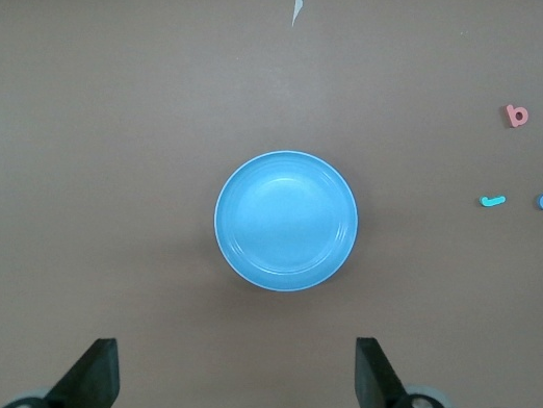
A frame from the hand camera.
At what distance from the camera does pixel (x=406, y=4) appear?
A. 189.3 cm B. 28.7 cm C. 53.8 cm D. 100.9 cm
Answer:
C.
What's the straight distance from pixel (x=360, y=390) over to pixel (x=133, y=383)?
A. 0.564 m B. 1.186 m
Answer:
A.
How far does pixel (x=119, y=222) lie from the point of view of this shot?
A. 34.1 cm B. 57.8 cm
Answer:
B.
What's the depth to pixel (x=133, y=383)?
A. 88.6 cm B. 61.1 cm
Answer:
B.
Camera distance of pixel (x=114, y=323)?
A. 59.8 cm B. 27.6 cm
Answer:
A.
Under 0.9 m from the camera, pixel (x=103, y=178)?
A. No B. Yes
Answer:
B.
